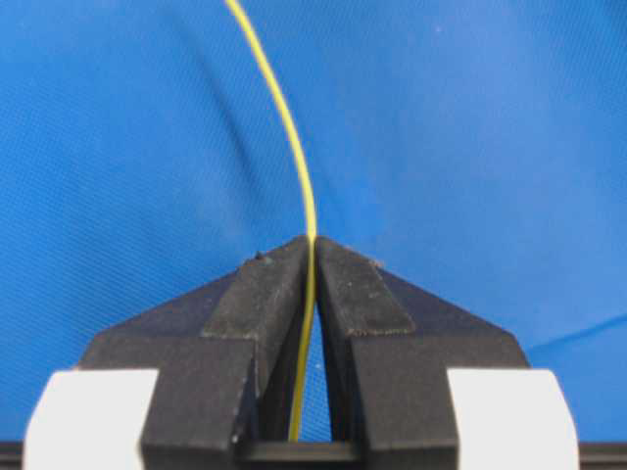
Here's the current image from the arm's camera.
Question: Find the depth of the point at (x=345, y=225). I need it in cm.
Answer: 20.2 centimeters

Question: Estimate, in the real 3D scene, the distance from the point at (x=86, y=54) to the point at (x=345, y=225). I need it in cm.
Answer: 9.9 centimeters

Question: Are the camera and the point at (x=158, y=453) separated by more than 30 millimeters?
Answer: yep

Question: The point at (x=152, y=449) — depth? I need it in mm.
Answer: 64 millimeters

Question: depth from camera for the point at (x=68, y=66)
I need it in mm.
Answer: 195 millimeters

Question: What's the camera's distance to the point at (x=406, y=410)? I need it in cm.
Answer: 6.8 centimeters

